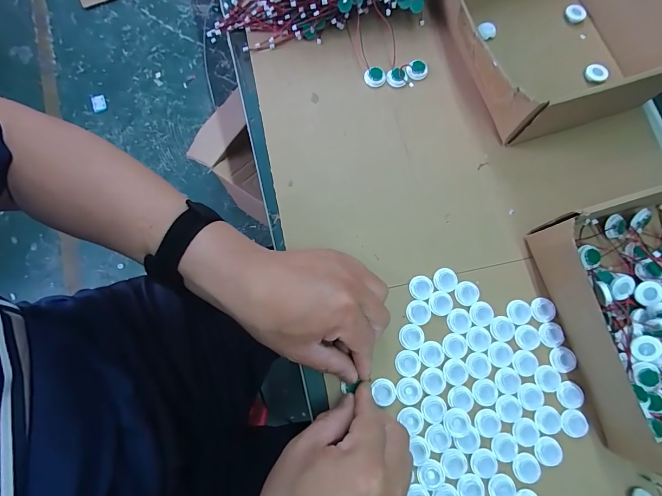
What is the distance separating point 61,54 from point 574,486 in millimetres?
1717

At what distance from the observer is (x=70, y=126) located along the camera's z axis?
29.4cm

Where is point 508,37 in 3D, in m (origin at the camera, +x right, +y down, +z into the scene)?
(0.205, -0.244, 0.392)

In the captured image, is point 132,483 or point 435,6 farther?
point 435,6

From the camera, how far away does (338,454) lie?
0.726ft

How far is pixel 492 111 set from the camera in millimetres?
347

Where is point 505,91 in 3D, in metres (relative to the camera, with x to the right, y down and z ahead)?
(0.164, -0.148, 0.320)

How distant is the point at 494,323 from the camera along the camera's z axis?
12.50 inches

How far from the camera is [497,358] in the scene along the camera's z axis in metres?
0.31

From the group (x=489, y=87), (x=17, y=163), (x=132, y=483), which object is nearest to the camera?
(x=17, y=163)

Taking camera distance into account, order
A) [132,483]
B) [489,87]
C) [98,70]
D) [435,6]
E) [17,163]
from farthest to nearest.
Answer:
1. [98,70]
2. [435,6]
3. [489,87]
4. [132,483]
5. [17,163]

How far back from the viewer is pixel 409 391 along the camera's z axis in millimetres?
303

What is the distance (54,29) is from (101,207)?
1.49 meters

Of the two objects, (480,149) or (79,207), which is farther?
(480,149)

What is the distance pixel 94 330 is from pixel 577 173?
1.759ft

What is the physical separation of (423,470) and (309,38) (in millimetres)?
444

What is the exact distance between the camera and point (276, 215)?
1.110 feet

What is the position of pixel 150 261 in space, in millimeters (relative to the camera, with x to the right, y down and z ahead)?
(-146, 11, 274)

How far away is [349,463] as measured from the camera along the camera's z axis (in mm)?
213

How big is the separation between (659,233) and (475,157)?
192 millimetres

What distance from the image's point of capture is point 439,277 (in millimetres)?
325

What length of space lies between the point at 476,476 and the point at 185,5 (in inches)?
62.99

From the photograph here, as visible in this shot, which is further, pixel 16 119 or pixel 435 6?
pixel 435 6
